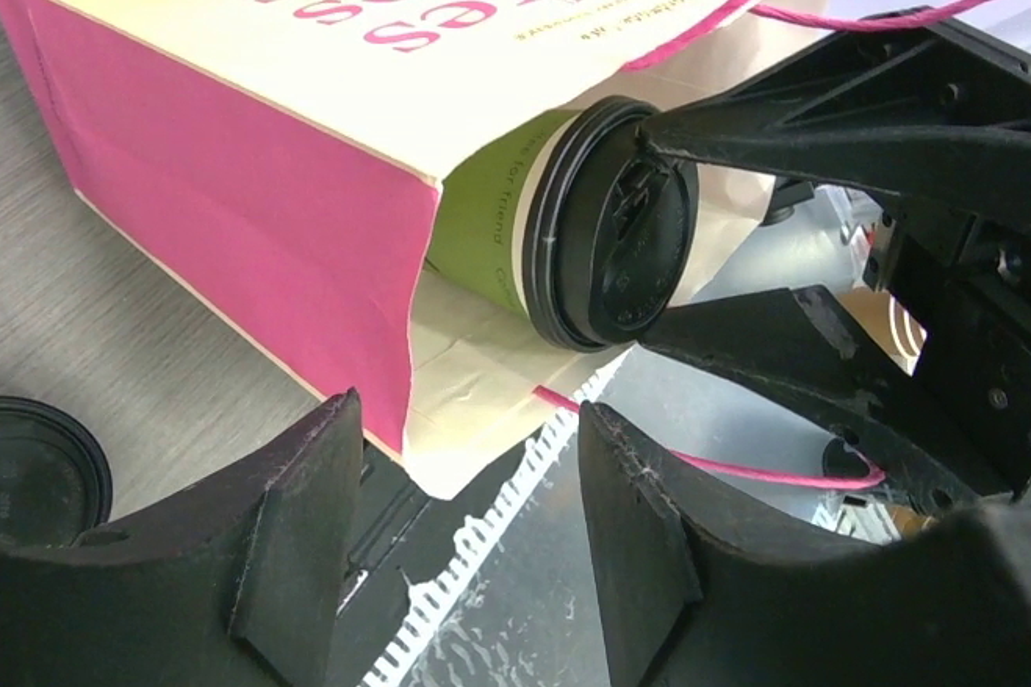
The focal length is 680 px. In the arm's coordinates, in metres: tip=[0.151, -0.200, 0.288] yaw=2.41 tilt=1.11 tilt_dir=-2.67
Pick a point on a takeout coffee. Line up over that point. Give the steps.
Takeout coffee: pixel (563, 226)
Where the gripper would land: (387, 404)
Error right in the image ≈ 0.053 m
Error up in the image ≈ 0.054 m
Image right, in the arm's axes = (cos(yaw), sin(yaw)) = (cos(2.41), sin(2.41)) = (-0.744, 0.668)
Image up, in the arm's axes = (-sin(yaw), cos(yaw)) = (-0.668, -0.744)
Move = error right × image right + error up × image up = 0.053 × (-0.744, 0.668) + 0.054 × (-0.668, -0.744) = (-0.076, -0.005) m
Target = tip + move = (0.151, -0.200) + (-0.076, -0.005) = (0.075, -0.205) m
Distance to move = √((-0.076)² + (-0.005)²) = 0.076 m
Lined up to begin with (within 0.02 m)? 0.076 ≥ 0.02, so no
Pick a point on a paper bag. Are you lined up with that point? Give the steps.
Paper bag: pixel (269, 108)
Where the gripper would land: (387, 404)
Error right in the image ≈ -0.035 m
Error up in the image ≈ 0.072 m
Image right, in the arm's axes = (cos(yaw), sin(yaw)) = (cos(2.41), sin(2.41)) = (-0.744, 0.668)
Image up, in the arm's axes = (-sin(yaw), cos(yaw)) = (-0.668, -0.744)
Move = error right × image right + error up × image up = -0.035 × (-0.744, 0.668) + 0.072 × (-0.668, -0.744) = (-0.022, -0.077) m
Target = tip + move = (0.151, -0.200) + (-0.022, -0.077) = (0.129, -0.277) m
Distance to move = √((-0.022)² + (-0.077)²) = 0.080 m
Lined up (within 0.02 m)? 0.080 ≥ 0.02, so no
